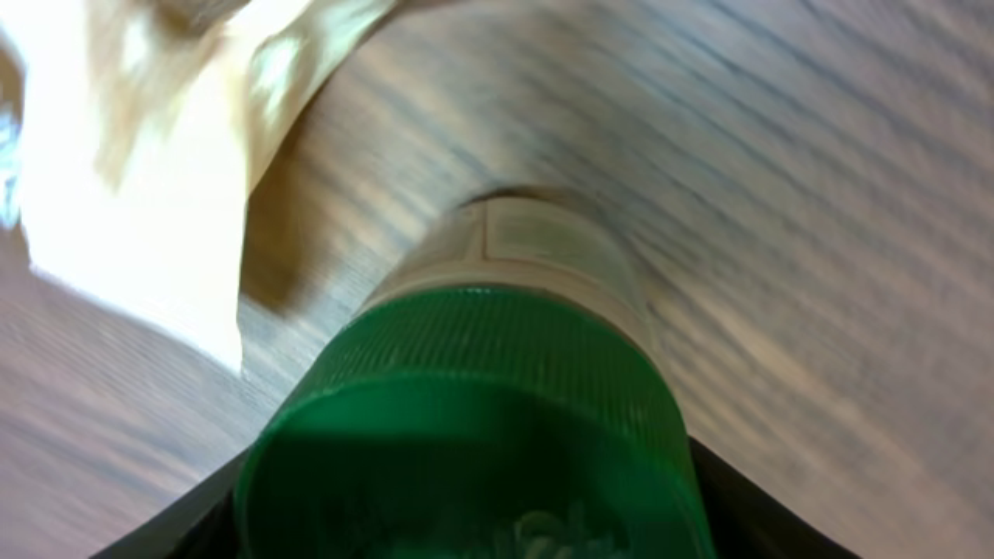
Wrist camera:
Check the distance from my fingertips to the green-capped jar at (x=490, y=373). No need to be exact. Spell it out.
Four centimetres

